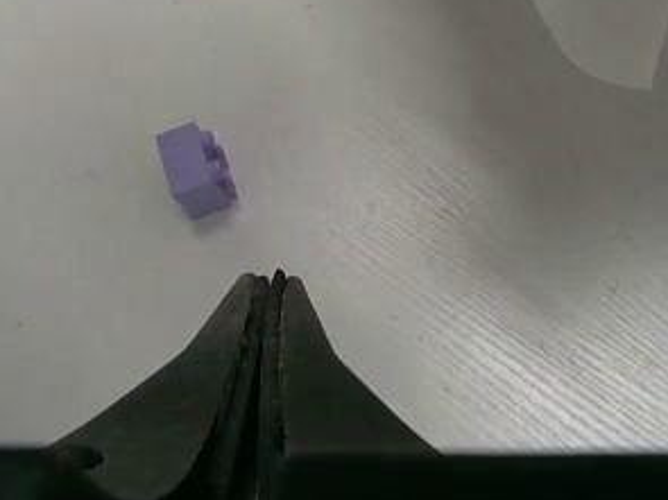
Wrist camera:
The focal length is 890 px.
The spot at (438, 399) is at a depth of 37 cm.
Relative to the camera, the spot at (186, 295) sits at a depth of 40 cm.
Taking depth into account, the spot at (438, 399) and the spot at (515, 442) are 3 cm apart.
